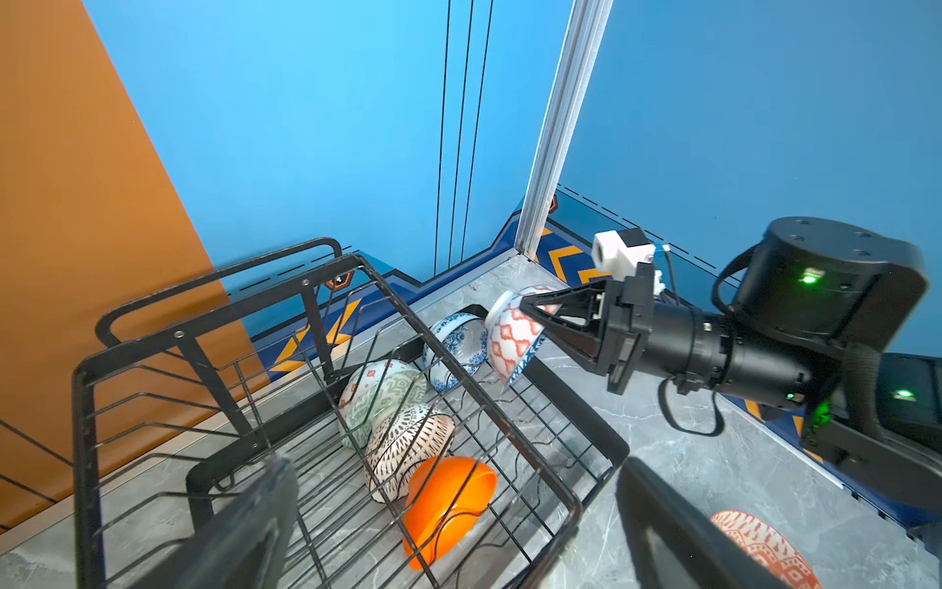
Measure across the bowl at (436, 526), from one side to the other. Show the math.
Actual span ~ 8.9 cm
Opposite edges: (412, 476), (472, 526)
Span in pixels = sqrt((472 - 412)**2 + (526 - 476)**2) = 78 px
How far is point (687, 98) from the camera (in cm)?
48.4
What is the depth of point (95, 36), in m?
0.229
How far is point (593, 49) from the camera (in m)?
0.543
